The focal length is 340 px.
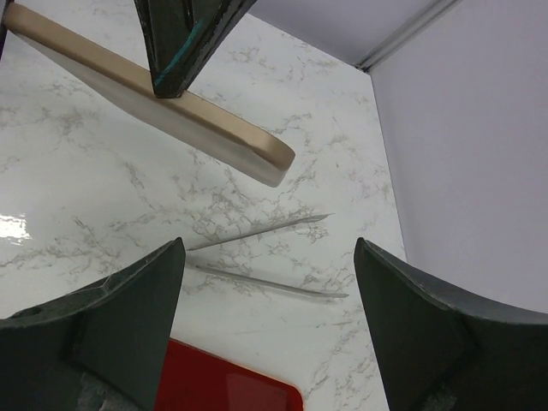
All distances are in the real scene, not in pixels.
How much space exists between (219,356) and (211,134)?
1.023ft

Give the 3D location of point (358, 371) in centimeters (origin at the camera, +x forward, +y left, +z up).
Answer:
(53.6, -13.8, -26.6)

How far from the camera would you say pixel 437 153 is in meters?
0.70

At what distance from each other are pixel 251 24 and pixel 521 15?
0.50m

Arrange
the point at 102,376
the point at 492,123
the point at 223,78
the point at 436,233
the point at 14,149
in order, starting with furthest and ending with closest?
1. the point at 436,233
2. the point at 492,123
3. the point at 223,78
4. the point at 14,149
5. the point at 102,376

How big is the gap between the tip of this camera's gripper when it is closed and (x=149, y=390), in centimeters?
6.8

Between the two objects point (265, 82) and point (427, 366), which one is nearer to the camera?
point (427, 366)

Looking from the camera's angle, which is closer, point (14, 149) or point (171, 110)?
point (171, 110)

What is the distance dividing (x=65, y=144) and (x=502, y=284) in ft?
2.29

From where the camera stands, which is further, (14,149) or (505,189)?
(505,189)

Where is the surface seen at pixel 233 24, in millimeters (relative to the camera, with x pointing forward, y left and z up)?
(171, 20, 94)

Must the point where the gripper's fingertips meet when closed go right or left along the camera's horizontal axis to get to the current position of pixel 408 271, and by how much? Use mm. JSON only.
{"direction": "right", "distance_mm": 46}

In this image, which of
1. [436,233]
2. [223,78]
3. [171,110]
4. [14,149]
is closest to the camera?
[171,110]

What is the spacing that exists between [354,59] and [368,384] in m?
0.76

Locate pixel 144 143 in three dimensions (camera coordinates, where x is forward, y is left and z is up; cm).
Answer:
(44.7, 17.2, 8.4)

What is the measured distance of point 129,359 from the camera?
9.5 cm

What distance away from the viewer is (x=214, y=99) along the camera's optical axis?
53.9 centimetres

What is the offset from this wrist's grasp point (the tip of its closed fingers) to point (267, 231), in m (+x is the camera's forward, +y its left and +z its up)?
(0.370, 0.006, -0.018)

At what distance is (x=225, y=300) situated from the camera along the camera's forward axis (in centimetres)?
44.5

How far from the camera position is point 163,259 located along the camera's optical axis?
12.5 centimetres

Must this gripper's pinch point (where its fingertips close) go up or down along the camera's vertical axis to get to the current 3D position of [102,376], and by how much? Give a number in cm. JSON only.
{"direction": "down", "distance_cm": 2.0}

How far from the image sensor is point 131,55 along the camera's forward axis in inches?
18.77

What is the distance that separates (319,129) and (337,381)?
17.73 inches

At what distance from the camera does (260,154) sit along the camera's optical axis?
0.592 ft

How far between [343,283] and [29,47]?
557 millimetres

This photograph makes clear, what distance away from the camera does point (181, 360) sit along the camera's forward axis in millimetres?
387

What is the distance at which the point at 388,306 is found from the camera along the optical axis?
0.357 feet
